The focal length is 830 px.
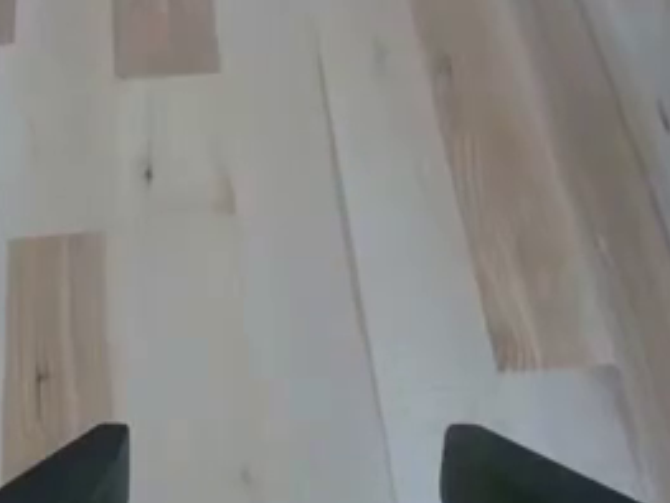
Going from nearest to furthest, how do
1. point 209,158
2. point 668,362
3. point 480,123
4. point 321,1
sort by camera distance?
point 668,362, point 209,158, point 480,123, point 321,1

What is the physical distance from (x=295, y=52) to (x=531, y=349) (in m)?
0.16

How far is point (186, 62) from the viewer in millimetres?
362

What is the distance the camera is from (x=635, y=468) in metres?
0.29

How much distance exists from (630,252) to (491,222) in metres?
0.05

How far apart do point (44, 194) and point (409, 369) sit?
0.523 feet

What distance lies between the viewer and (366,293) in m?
0.32

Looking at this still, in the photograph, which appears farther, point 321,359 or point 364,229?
point 364,229

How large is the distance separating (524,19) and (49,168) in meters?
0.22

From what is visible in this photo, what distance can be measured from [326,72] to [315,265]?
0.314 ft

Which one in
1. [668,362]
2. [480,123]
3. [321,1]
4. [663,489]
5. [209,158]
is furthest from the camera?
[321,1]

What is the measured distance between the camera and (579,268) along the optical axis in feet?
1.09

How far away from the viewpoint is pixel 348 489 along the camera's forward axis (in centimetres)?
27.9

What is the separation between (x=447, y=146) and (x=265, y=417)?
5.52 inches

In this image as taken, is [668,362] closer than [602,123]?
Yes

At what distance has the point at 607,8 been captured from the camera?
40.0 centimetres

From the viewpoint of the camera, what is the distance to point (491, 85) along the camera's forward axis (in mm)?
372

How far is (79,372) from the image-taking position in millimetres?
287

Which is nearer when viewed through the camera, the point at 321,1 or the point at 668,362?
the point at 668,362

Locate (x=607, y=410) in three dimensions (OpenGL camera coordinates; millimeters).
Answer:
(95, -57, -304)

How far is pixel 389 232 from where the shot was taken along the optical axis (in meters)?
0.33

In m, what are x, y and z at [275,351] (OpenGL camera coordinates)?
(-0.023, -0.037, -0.300)

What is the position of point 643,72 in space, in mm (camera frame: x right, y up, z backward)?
(130, 76, -383)
